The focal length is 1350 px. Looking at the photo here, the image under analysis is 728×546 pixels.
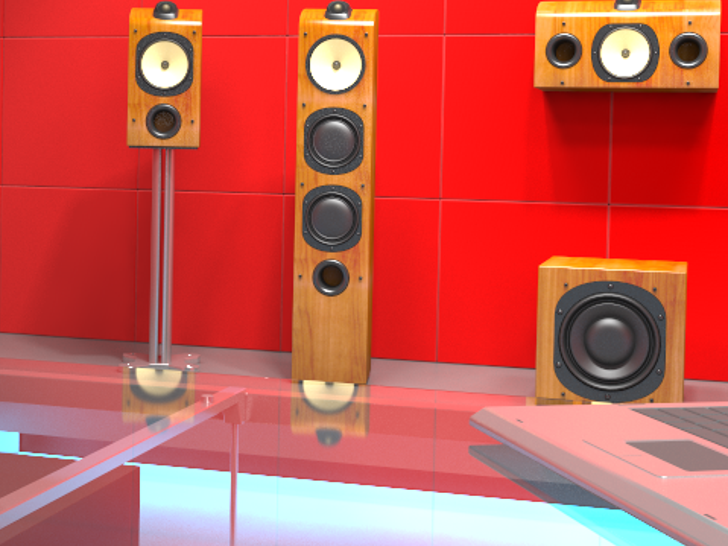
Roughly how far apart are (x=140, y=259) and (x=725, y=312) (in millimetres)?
1819

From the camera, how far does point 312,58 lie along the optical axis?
3615 mm

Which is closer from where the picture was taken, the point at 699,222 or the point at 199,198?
the point at 699,222

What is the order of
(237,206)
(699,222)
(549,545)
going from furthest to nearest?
(237,206) > (699,222) > (549,545)

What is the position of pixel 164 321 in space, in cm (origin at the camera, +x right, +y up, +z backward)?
(-57, -14, -384)

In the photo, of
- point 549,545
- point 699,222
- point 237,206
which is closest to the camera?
point 549,545

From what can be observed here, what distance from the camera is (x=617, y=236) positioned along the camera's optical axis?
4.02 metres

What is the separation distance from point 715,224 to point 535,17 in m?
0.79

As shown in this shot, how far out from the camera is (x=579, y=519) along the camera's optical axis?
2.47 ft

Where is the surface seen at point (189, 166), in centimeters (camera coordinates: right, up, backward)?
(-56, 34, -431)

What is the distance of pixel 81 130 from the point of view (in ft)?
14.4

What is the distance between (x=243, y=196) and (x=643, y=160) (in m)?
1.24

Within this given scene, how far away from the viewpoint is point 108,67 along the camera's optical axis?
4.35m

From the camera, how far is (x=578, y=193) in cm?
403

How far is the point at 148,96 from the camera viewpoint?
3.73m

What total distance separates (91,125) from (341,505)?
3.78 m

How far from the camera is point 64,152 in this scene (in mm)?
4415

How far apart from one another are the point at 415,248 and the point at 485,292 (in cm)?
25

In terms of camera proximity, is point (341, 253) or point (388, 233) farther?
point (388, 233)

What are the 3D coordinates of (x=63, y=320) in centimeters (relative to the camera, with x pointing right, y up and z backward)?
(-100, -16, -446)

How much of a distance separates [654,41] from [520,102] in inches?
18.8

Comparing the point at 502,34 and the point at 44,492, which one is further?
the point at 502,34

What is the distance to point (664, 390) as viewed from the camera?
135 inches
